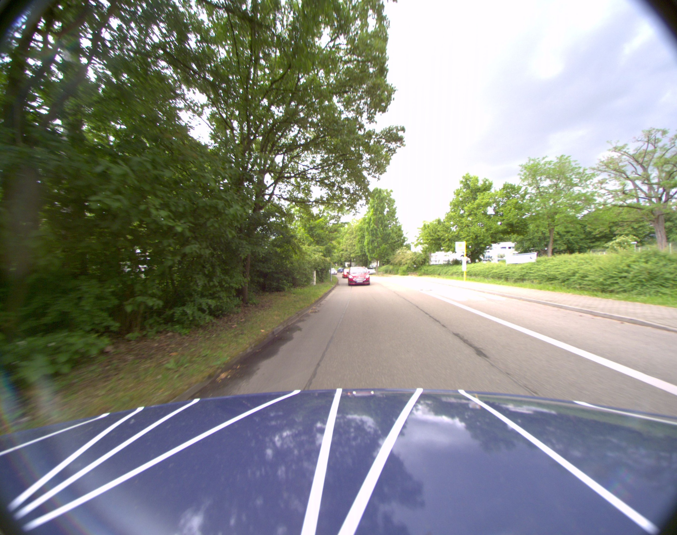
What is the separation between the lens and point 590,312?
7221mm

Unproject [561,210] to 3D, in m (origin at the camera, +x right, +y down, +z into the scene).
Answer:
(20.53, -5.48, 22.06)

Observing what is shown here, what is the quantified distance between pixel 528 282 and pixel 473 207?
13601 millimetres

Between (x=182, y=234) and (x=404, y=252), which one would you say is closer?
(x=182, y=234)

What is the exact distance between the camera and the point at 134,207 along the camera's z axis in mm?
3245

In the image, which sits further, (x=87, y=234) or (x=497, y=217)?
(x=497, y=217)

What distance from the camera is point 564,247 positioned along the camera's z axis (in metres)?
60.6

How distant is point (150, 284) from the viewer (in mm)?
3836

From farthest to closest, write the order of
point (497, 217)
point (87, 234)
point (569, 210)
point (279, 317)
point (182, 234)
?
point (497, 217) > point (569, 210) > point (279, 317) > point (182, 234) > point (87, 234)

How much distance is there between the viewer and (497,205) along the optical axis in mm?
26587

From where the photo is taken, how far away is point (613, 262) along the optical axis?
9.89m

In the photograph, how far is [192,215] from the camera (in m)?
3.71

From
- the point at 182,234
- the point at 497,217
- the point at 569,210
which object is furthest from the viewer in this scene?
the point at 497,217

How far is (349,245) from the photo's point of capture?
196ft

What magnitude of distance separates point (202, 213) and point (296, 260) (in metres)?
10.2

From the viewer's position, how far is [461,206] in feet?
92.3

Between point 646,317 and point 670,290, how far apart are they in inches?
130

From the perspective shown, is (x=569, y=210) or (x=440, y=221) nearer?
(x=569, y=210)

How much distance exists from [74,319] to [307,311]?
6112 mm

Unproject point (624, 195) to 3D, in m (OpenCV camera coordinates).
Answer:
(30.95, -8.08, 25.89)

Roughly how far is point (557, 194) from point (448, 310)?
23.7 m

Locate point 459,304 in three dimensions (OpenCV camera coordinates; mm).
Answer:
(4999, 1436, 9940)

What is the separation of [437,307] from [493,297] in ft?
14.3
